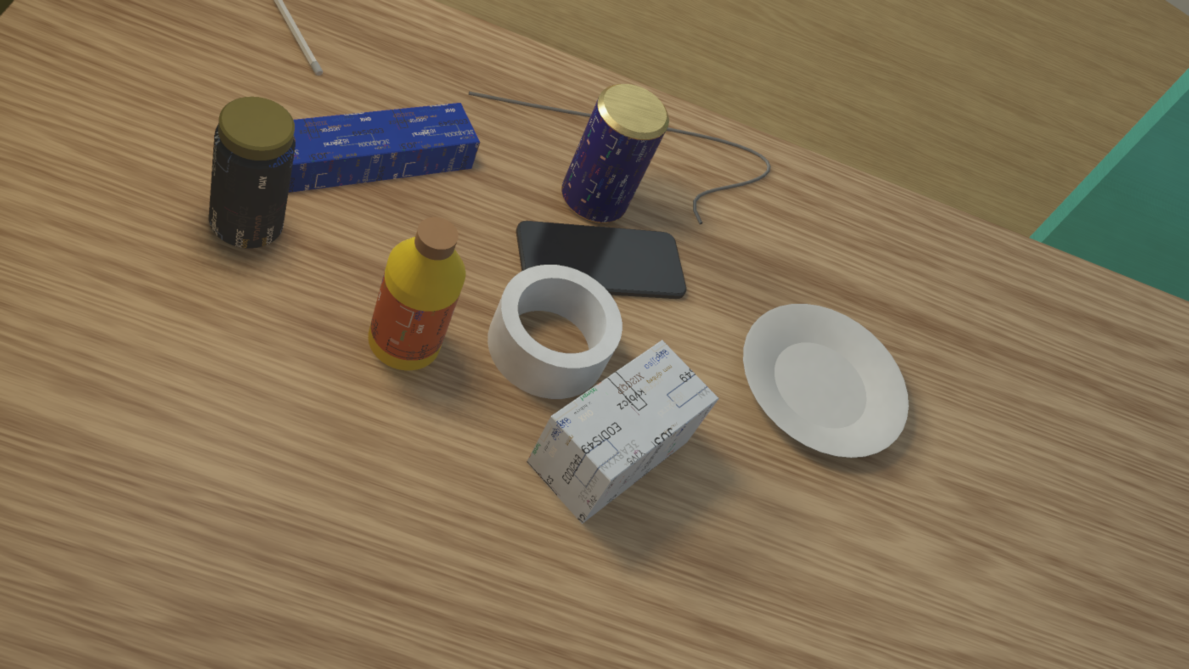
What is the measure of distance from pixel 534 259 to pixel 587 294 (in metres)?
0.076

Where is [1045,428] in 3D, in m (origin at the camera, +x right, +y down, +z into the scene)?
(0.432, 0.090, 1.128)

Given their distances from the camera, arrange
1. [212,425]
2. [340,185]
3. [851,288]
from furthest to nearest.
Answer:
[851,288] → [340,185] → [212,425]

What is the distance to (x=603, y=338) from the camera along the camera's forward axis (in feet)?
3.164

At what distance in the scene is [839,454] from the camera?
3.320ft

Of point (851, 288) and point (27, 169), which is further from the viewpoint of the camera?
point (851, 288)

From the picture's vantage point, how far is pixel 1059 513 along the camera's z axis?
42.21 inches

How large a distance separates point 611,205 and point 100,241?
1.429ft

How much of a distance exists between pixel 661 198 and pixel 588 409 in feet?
1.075

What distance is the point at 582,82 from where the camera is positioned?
120.7cm

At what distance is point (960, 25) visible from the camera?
10.495 feet

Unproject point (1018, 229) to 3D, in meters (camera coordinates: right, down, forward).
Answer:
(1.000, -0.247, 2.772)

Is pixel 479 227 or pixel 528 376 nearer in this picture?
pixel 528 376

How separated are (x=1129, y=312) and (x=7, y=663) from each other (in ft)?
3.625

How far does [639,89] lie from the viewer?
104.0cm

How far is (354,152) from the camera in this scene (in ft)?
3.316

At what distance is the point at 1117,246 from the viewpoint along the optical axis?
84.59 inches

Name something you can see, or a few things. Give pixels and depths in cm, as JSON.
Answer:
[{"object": "jar", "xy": [250, 171], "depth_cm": 88.6}]
